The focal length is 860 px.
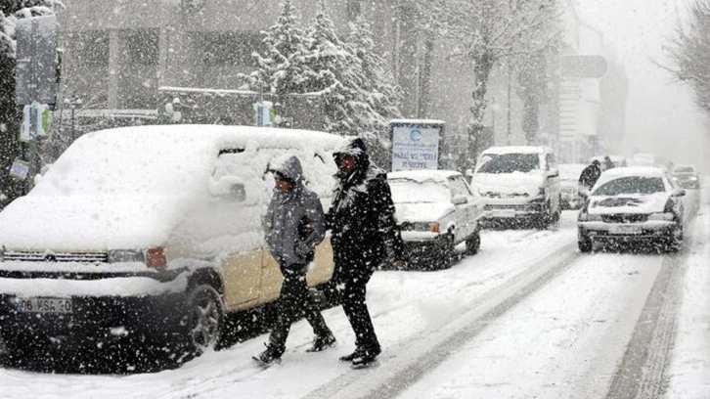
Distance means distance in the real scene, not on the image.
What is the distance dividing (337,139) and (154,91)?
3998 centimetres

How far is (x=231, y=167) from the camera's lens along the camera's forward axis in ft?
25.4

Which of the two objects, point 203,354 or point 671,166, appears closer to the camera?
point 203,354

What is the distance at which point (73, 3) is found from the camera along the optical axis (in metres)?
46.1

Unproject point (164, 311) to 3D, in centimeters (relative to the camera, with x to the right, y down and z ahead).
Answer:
(-144, 85, 651)

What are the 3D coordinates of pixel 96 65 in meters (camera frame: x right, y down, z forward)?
(-15.26, -7.93, 50.62)

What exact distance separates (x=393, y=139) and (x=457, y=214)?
761 cm

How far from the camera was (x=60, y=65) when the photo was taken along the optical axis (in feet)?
37.2

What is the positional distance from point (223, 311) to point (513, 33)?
2634 centimetres

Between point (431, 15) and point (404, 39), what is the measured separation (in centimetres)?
1426

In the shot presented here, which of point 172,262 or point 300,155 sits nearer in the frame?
point 172,262

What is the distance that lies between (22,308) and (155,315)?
3.49 ft

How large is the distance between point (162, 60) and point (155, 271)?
40.3 meters

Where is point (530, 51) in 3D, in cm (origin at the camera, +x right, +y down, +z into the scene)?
(669, -564, 3269)

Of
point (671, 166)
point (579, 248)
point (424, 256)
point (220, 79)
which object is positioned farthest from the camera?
point (671, 166)

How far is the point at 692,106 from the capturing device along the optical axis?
49844 millimetres

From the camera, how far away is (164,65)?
148 ft

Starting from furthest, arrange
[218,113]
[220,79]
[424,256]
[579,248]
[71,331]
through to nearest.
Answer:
[220,79] > [218,113] > [579,248] > [424,256] > [71,331]

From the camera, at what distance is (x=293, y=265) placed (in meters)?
6.75

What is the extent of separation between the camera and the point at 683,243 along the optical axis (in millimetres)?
17234

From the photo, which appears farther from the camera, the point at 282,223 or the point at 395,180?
the point at 395,180

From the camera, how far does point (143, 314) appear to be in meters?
6.41

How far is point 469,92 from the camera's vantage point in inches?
2400
